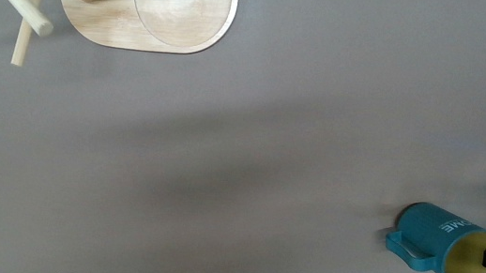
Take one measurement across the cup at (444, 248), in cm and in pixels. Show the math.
Actual size ≈ 7.8 cm
Edges: (434, 271), (459, 216)
Apparent size = √((459 − 434)² + (271 − 216)²) = 60 px
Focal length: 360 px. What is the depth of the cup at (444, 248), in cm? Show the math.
Depth = focal length × actual size / apparent size = 360 × 7.8 / 60 = 46.8 cm
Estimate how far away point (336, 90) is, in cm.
48.1
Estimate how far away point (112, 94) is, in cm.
48.2
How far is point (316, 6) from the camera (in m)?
0.455
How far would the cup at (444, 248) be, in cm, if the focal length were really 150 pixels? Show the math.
Depth = focal length × actual size / apparent size = 150 × 7.8 / 60 = 19.5 cm
